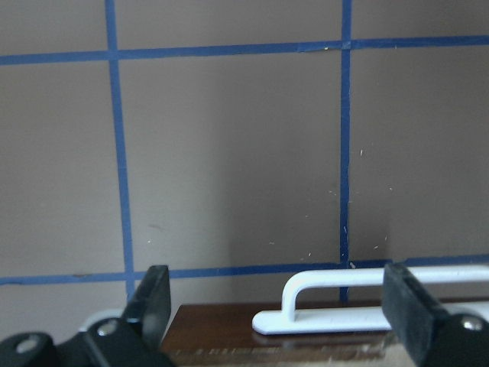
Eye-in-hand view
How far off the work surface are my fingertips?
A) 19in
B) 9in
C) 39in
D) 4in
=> B)
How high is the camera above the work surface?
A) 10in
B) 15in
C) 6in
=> B)
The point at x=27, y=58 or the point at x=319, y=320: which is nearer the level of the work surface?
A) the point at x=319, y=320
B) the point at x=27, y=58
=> B)
